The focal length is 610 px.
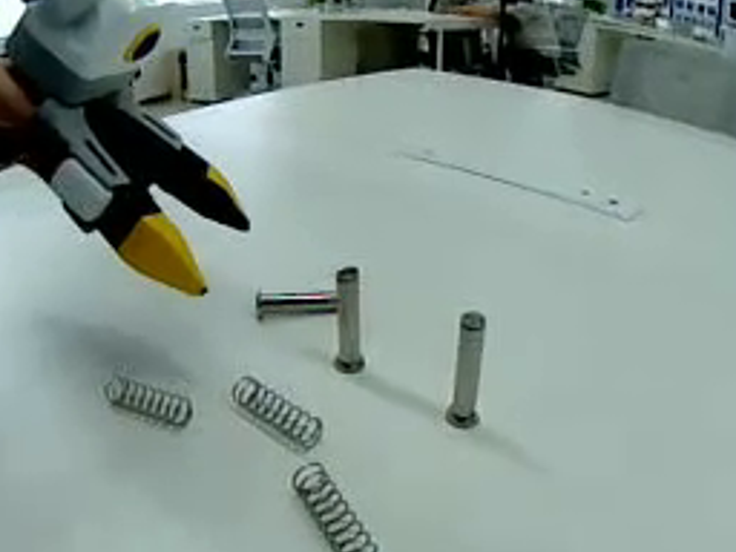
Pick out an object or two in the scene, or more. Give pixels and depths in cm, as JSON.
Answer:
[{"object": "pins", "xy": [467, 366], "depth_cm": 27.7}]

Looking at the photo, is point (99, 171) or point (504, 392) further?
point (504, 392)

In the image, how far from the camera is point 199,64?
15.048 feet

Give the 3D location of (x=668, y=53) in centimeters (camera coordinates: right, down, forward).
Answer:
(58.1, -46.2, 104.6)

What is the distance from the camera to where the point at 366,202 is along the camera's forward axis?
0.566 meters

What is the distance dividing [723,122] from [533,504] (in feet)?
3.361

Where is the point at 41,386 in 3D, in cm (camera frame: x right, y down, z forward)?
(-19.4, 5.9, 31.9)

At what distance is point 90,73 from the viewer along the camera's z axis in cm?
27.8

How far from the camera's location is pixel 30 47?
270 millimetres

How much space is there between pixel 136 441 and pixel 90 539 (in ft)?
0.209

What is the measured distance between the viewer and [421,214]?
0.539m

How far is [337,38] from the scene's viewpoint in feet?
12.547

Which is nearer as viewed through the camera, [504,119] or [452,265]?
[452,265]

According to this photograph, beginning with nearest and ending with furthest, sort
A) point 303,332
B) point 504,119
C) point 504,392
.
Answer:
1. point 504,392
2. point 303,332
3. point 504,119

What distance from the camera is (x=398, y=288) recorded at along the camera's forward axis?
1.362 feet

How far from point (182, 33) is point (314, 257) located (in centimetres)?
490.2

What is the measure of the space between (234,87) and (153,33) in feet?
15.158

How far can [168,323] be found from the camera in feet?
1.238
